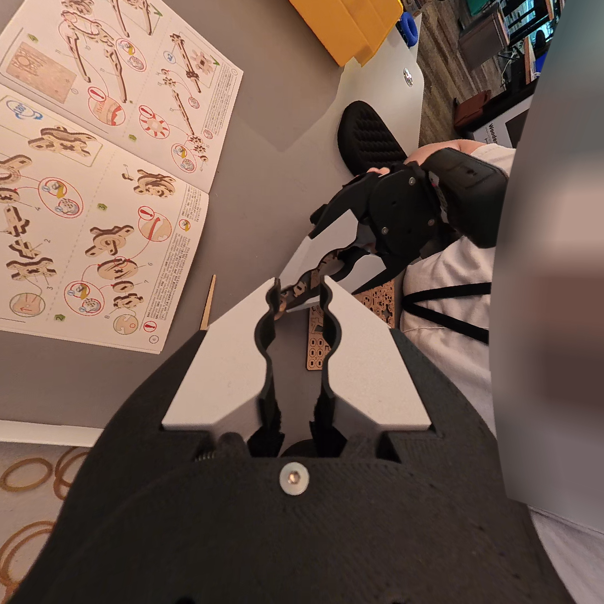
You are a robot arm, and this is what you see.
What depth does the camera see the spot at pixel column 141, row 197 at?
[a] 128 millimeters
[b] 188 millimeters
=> b
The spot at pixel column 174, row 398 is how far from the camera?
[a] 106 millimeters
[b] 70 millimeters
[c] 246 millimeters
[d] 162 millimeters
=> b
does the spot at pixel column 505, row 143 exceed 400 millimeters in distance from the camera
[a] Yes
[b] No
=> a
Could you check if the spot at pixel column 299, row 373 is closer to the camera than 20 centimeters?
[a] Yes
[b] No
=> b
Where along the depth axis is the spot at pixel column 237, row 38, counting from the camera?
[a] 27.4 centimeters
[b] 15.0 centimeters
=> a
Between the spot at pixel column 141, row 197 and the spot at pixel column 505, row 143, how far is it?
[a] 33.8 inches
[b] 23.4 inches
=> a
